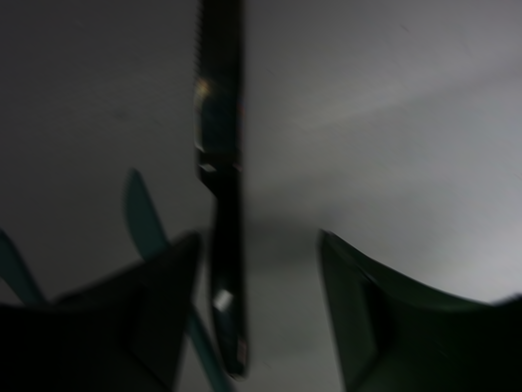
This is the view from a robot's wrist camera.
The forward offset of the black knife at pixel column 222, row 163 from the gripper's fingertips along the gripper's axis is 21 mm.
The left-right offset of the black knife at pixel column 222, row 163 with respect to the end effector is 16 mm to the left.
